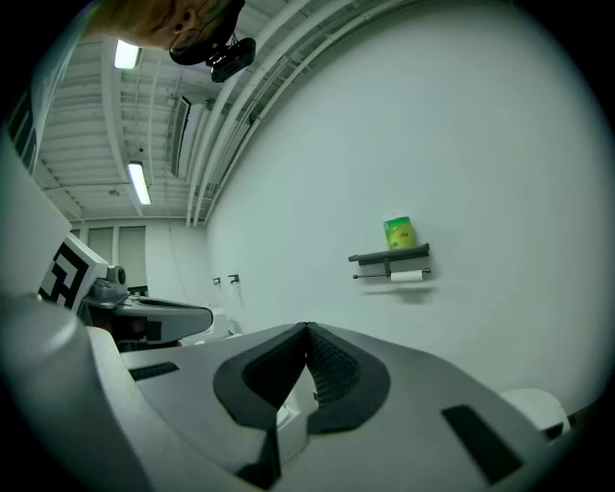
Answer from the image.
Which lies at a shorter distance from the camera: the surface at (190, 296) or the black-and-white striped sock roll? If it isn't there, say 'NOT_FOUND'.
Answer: NOT_FOUND
What is the distance between the camera and the green roll? Answer in centimeters. If it isn't there, say 'NOT_FOUND'.
Answer: Approx. 42.7 centimetres
Measure how far the surface at (268, 202) and the surface at (195, 259) are from each other. Answer in centimeters.
Answer: Approx. 336.3 centimetres
